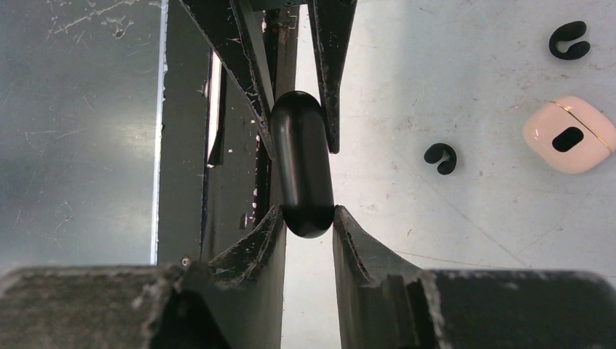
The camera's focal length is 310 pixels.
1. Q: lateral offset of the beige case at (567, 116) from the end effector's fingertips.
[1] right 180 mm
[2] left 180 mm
1
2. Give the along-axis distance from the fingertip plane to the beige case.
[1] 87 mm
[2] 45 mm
1
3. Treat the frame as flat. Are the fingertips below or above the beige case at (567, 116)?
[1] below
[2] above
1
